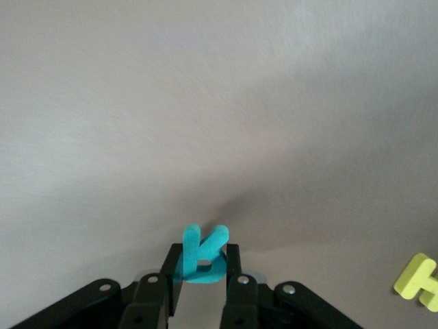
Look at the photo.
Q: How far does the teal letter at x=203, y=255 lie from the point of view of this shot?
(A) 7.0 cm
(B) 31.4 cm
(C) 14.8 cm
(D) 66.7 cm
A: C
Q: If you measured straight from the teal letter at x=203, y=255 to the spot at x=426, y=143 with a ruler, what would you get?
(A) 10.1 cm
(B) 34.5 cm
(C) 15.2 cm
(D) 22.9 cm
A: C
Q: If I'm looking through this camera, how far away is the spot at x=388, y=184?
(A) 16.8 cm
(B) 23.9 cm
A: A
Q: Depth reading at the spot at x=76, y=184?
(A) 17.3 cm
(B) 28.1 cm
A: A
